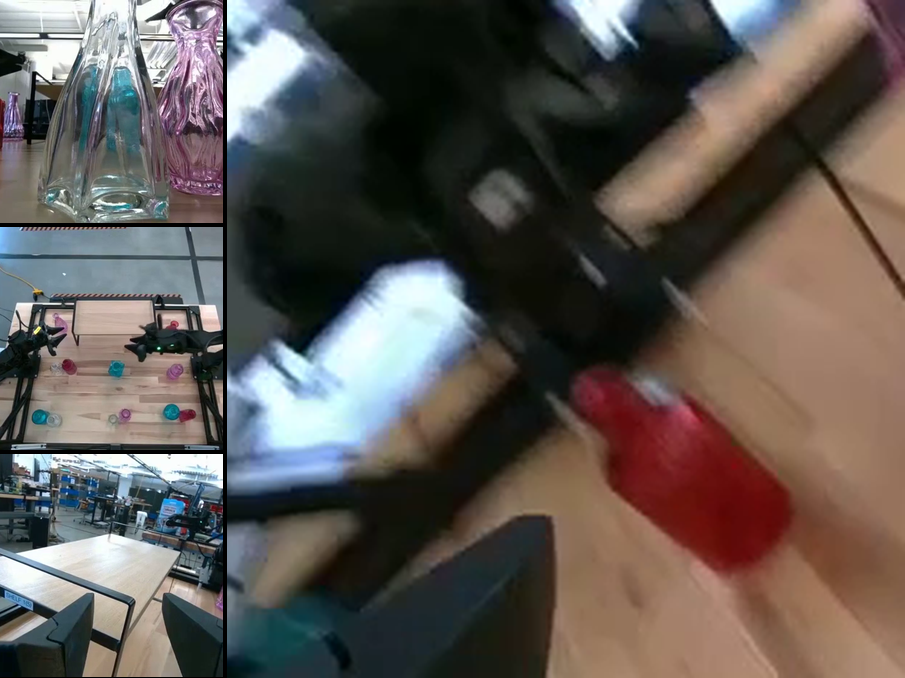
**Question:** What's the range from the camera to the mid-table red vase seen at (x=685, y=479)? (in cm)
**Answer:** About 43.0 centimetres.

**Question:** What's the range from the camera to the spot at (x=778, y=415)? (in cm)
**Answer:** About 52.5 centimetres.

**Question:** What's the range from the camera to the spot at (x=477, y=456)? (in cm)
**Answer:** About 65.8 centimetres.

**Question:** What's the range from the camera to the spot at (x=868, y=137)? (in cm)
**Answer:** About 38.0 centimetres.

**Question:** What's the range from the camera to the spot at (x=703, y=294)? (in cm)
**Answer:** About 64.0 centimetres.

